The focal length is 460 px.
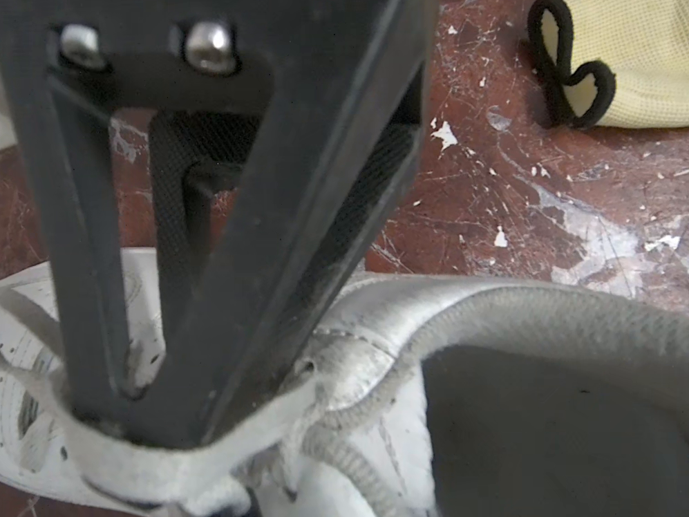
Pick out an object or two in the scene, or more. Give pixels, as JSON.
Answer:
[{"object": "lace", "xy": [146, 475]}]

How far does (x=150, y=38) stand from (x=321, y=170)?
0.096ft

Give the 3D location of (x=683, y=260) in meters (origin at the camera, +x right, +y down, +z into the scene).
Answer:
(0.126, 0.000, 0.219)

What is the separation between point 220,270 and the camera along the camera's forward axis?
0.063 metres

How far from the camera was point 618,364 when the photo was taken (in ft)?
0.414

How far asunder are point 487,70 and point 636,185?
7.6cm

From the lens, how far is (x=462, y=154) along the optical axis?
0.749 ft

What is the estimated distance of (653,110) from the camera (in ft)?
0.714

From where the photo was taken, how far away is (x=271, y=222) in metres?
0.060

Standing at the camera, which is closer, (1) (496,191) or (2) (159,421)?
(2) (159,421)

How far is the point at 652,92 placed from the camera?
0.217 metres

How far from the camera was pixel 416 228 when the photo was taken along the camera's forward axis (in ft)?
0.724

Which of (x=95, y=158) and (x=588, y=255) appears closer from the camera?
(x=95, y=158)

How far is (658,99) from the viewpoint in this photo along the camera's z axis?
217mm

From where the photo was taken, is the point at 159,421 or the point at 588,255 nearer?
the point at 159,421

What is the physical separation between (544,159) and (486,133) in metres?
0.026

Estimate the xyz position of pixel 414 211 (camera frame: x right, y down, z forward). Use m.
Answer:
(0.028, -0.020, 0.222)

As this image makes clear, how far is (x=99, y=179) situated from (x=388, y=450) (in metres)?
0.081
